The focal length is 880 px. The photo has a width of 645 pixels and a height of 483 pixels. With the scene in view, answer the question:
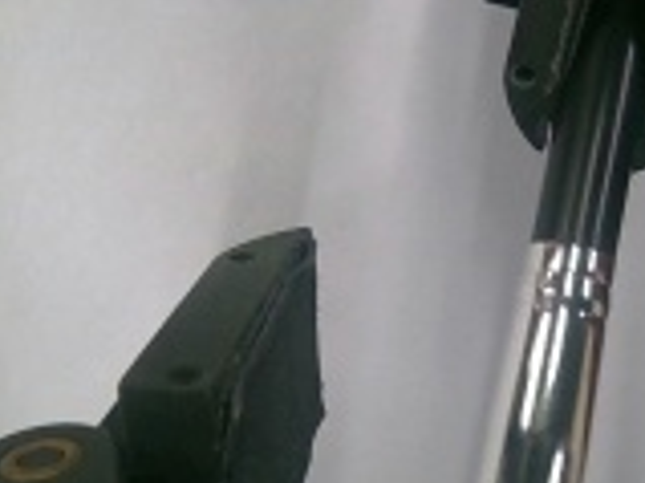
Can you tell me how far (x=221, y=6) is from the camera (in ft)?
0.610

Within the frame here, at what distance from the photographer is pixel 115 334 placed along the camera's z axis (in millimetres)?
169

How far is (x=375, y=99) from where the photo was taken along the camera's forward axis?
0.188 m

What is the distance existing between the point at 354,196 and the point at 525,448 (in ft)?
0.278

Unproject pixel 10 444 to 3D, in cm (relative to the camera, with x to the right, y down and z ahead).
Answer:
(-2.5, 1.6, 7.4)

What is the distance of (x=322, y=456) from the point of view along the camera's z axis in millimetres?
171

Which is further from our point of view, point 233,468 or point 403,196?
point 403,196

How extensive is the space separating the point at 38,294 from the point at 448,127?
0.088 meters

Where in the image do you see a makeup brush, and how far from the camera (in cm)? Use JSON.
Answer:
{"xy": [557, 391], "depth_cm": 10.9}

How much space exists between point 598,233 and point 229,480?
64 mm

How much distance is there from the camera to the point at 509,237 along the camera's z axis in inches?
7.36

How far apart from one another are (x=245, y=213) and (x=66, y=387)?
46mm

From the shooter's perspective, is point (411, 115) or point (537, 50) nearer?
point (537, 50)

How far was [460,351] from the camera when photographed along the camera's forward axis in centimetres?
18.0

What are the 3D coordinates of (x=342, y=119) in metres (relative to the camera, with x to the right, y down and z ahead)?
(0.005, -0.025, 0.186)

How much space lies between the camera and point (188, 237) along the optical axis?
0.175 meters

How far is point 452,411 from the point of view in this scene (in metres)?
0.177

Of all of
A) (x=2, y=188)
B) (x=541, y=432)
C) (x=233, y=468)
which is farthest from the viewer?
(x=2, y=188)
